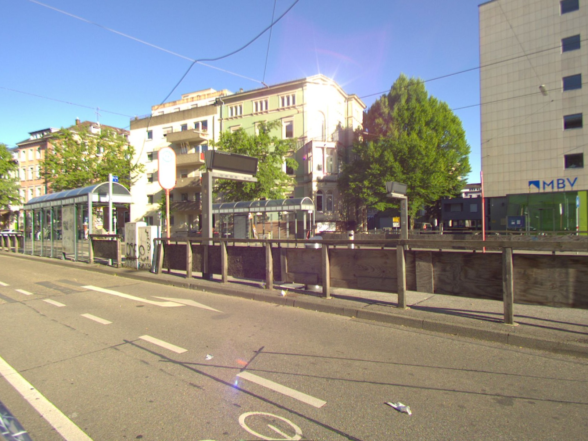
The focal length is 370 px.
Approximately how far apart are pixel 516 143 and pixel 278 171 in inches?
874

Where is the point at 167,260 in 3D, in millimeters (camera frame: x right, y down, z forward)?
(-3500, 1075, 10035)

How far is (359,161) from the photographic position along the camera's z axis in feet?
131

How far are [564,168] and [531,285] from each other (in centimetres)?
3483

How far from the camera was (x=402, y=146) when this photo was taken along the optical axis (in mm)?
30558

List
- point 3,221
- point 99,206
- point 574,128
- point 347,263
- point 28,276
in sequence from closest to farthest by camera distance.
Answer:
point 347,263 → point 28,276 → point 99,206 → point 574,128 → point 3,221

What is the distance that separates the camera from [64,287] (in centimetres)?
895

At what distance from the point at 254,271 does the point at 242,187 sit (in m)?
27.6

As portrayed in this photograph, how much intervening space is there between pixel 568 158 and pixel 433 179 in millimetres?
15416

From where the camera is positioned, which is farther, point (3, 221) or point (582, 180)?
point (3, 221)

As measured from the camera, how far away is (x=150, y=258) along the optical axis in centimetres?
1063

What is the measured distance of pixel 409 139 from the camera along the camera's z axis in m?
30.7

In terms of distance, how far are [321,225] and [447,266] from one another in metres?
31.1

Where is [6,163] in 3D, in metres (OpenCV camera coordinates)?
(-45.20, -8.75, 55.94)

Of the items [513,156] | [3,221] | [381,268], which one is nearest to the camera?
[381,268]

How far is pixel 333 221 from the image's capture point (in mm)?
37027

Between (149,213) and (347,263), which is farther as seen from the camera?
(149,213)

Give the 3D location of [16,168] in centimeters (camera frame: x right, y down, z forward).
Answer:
(-4558, -822, 5843)

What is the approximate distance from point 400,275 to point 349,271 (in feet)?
3.02

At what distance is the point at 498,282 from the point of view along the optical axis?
195 inches

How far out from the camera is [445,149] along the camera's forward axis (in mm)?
35310

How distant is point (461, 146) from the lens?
33.2 metres
